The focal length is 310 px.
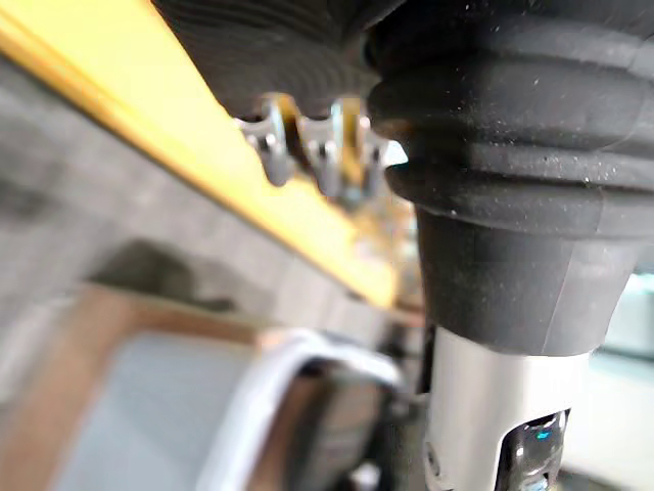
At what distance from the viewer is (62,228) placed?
1.672 ft

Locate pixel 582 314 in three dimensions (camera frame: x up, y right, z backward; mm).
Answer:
(-13, 54, -67)

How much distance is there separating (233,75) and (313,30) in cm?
5.8

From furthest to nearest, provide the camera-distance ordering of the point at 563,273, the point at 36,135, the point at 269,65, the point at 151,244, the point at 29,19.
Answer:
the point at 151,244
the point at 36,135
the point at 29,19
the point at 269,65
the point at 563,273

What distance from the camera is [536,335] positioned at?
7.1cm

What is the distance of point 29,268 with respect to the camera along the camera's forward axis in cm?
48.0

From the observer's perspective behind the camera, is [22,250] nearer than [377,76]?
No

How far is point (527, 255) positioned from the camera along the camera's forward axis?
0.210 ft

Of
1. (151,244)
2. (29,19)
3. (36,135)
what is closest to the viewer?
(29,19)

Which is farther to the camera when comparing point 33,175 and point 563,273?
point 33,175

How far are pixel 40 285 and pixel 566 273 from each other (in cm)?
68.4

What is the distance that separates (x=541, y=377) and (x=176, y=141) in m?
0.502

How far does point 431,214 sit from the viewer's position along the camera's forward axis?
0.072 meters

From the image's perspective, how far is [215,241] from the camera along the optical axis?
2.584 ft

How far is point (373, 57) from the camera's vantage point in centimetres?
7.2

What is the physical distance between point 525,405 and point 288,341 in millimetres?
250

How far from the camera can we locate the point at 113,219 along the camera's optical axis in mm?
576

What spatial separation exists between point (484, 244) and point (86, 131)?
66.6cm

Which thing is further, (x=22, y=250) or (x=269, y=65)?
(x=22, y=250)

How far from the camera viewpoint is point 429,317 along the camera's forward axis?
0.290ft

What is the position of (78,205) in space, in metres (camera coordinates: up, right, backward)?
(0.086, -0.439, -0.523)

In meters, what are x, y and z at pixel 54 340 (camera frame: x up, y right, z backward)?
(-0.132, -0.440, -0.480)

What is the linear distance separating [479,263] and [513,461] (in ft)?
0.233
